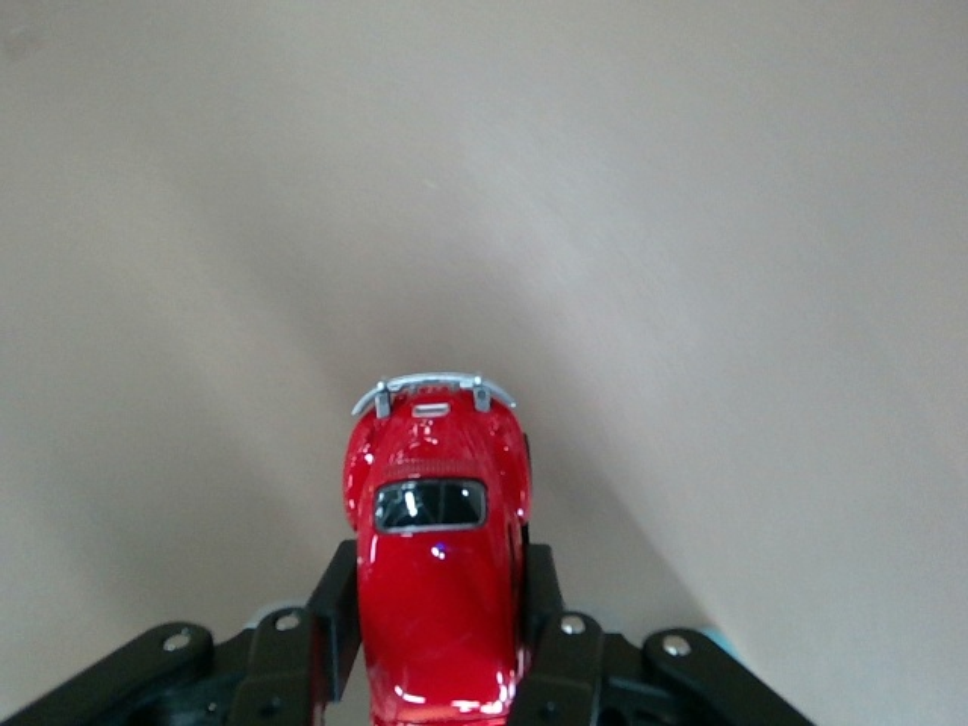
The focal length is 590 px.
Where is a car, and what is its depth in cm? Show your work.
Pixel: (439, 462)
Endpoints: (357, 549), (524, 549)
Span in pixels = 524 − 357 = 167 px
Real span ≈ 4.0 cm
Depth = focal length × real span / span in pixels = 590 × 4.0 / 167 = 14.1 cm
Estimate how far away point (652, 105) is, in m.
0.28
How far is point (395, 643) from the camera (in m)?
0.13
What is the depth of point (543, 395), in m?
0.30
